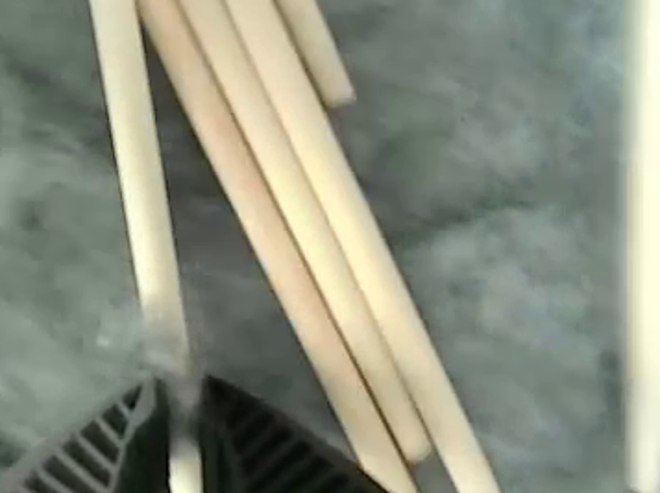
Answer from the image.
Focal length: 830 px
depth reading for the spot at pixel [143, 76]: 11.5 cm
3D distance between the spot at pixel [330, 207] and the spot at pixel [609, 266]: 4.2 cm
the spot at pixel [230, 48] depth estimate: 11.5 cm
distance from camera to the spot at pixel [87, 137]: 11.8 cm
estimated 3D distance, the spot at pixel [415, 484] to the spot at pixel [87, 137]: 7.0 cm
